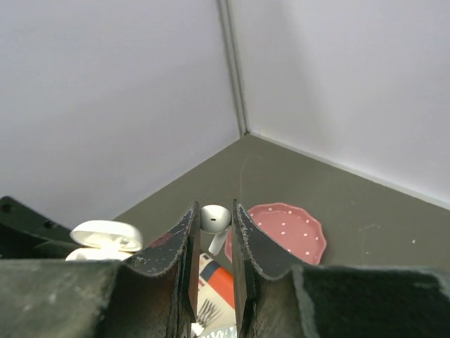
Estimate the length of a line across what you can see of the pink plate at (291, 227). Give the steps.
True size: about 16.6 cm
Edges: (263, 204), (323, 252)
Size in the image = sqrt((323 - 263)^2 + (252 - 204)^2) = 77 px
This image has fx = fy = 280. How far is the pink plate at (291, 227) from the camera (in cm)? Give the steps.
Depth = focal length * true size / size in the image = 280 * 16.6 / 77 = 60.4 cm
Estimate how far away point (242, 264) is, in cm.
7.9
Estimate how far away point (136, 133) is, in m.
0.723
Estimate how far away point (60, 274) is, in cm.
3.3
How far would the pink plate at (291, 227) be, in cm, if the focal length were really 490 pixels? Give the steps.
Depth = focal length * true size / size in the image = 490 * 16.6 / 77 = 105.6 cm
